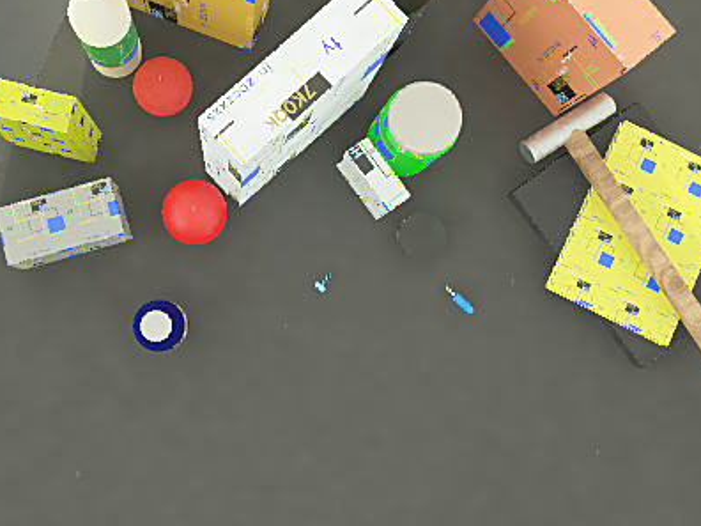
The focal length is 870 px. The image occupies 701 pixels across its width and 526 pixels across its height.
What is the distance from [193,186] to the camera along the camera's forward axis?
3.037ft

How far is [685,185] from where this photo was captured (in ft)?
3.357

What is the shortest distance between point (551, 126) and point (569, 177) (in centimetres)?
7.0

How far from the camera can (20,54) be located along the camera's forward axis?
68.16 inches

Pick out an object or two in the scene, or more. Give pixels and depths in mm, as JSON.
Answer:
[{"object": "hammer", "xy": [629, 222], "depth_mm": 986}]

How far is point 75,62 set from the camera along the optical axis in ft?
3.192

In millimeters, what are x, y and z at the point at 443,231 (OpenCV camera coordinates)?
(103, -37, 1001)

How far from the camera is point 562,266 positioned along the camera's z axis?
39.29 inches

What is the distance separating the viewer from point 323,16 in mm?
741

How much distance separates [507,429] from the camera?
1015 millimetres

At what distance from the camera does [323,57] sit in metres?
0.738

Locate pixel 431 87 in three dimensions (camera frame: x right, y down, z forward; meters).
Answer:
(0.080, -0.178, 0.885)
